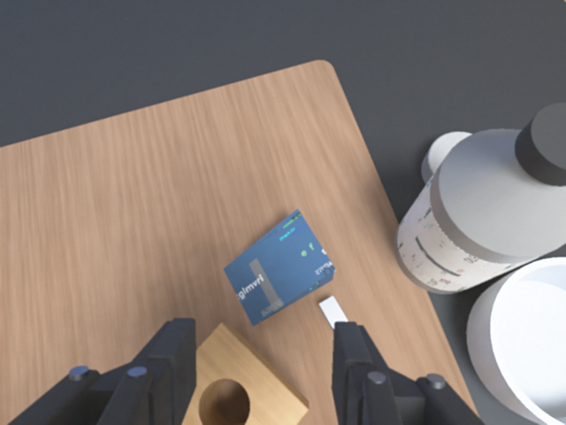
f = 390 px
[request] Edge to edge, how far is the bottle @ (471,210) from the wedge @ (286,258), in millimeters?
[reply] 51 mm
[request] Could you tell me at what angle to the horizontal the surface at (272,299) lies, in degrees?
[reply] 30°
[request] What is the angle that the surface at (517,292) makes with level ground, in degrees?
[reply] 0°
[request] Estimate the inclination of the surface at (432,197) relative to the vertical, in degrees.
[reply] 0°
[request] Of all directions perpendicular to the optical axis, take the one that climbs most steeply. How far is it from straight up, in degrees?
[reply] 69°
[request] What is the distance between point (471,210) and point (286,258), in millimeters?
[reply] 133 mm
